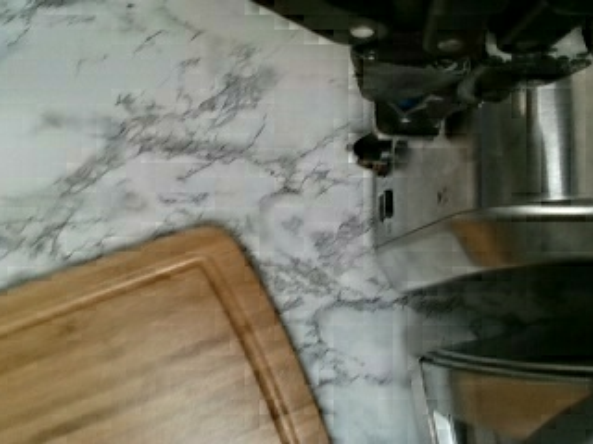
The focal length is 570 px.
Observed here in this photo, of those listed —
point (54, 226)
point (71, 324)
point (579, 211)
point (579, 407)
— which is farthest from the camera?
point (54, 226)

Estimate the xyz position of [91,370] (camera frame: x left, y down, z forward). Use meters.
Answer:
(0.117, 0.085, 0.333)

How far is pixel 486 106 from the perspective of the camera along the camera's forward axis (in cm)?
21.2

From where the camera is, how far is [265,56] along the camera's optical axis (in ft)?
1.270

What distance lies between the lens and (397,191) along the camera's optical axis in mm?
299

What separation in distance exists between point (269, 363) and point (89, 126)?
18.9 centimetres

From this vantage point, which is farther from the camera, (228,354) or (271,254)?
(271,254)

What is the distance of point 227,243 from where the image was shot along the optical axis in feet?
1.148

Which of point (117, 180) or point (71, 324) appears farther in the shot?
point (117, 180)

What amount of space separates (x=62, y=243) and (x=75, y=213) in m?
0.020

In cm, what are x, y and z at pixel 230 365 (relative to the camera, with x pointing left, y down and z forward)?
(3.9, 8.5, 34.0)

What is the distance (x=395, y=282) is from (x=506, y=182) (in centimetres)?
13.6

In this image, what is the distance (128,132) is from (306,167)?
11.7cm

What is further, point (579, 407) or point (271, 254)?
point (271, 254)

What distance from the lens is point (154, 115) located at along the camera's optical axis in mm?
376

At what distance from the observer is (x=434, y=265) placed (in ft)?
0.868

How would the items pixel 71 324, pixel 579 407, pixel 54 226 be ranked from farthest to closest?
pixel 54 226 → pixel 71 324 → pixel 579 407

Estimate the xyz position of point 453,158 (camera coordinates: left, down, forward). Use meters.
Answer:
(-0.063, -0.026, 0.227)

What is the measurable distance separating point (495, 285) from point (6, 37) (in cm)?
35.9

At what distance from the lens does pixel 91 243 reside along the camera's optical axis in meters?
0.362

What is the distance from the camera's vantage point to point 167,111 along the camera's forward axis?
14.85 inches

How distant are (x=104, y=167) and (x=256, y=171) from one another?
0.096 meters

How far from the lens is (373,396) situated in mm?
360
